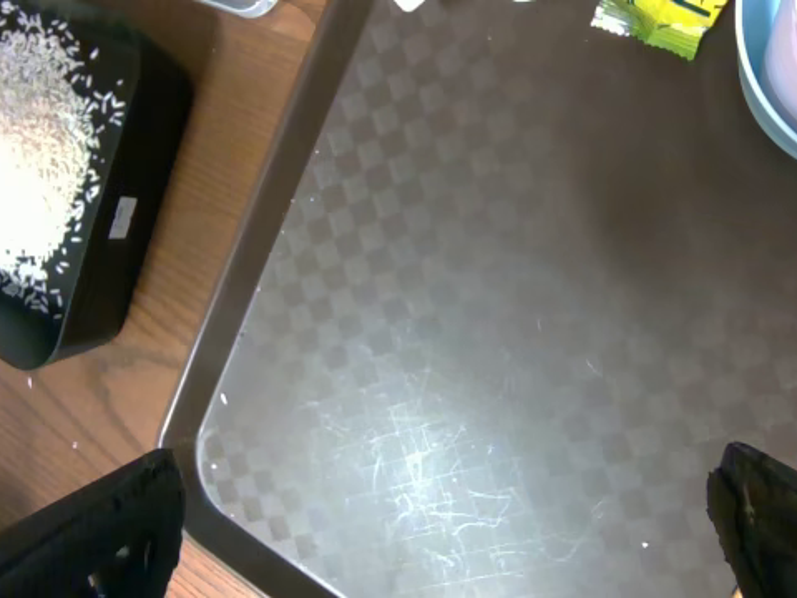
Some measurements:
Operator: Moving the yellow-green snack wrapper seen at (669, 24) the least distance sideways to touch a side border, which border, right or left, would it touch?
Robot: right
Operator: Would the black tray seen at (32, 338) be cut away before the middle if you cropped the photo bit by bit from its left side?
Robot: yes
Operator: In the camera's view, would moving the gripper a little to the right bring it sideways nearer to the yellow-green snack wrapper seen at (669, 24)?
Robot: yes
